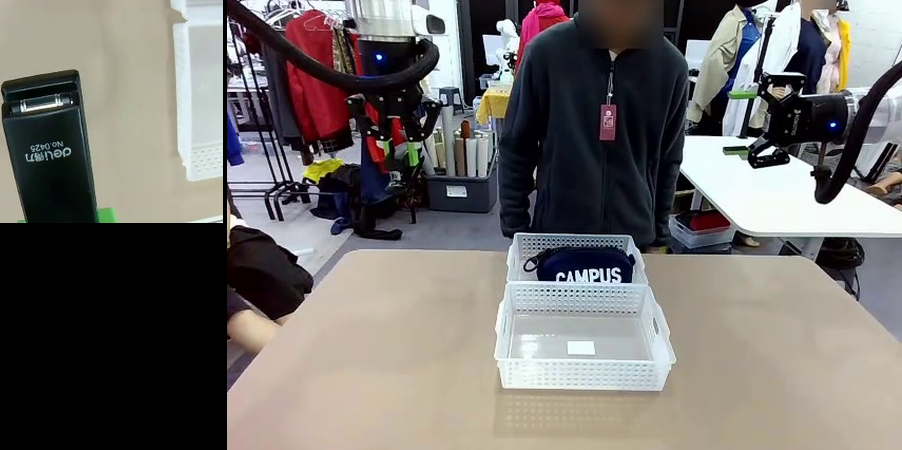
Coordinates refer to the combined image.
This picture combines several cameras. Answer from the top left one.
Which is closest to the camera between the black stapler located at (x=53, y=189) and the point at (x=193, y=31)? the black stapler located at (x=53, y=189)
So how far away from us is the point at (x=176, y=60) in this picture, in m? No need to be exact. 0.48 m
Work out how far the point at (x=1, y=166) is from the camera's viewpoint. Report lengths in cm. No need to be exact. 49 cm
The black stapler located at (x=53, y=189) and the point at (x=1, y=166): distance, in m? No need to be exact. 0.40 m
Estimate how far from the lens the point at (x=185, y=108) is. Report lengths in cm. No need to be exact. 43 cm
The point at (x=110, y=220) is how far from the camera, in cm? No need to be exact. 13 cm
